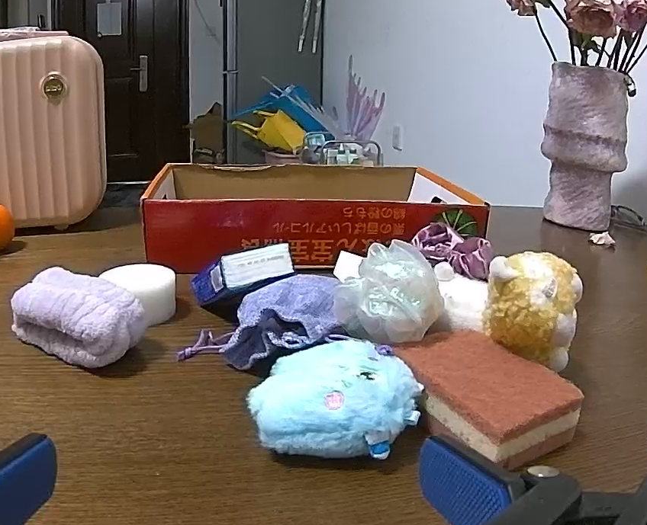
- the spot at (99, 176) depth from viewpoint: 0.643 m
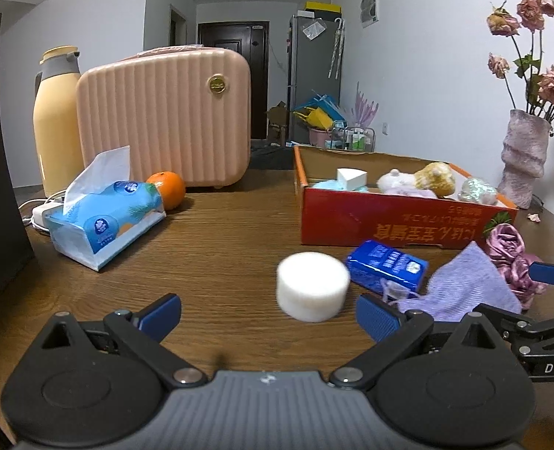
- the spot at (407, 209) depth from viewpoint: 0.286 m
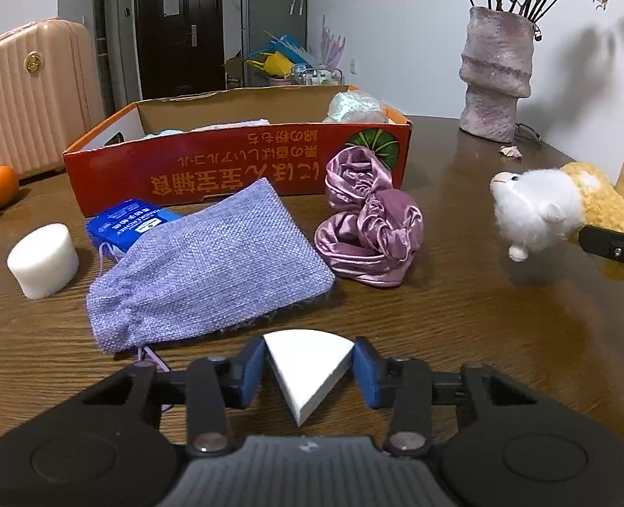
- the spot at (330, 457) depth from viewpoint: 0.055 m
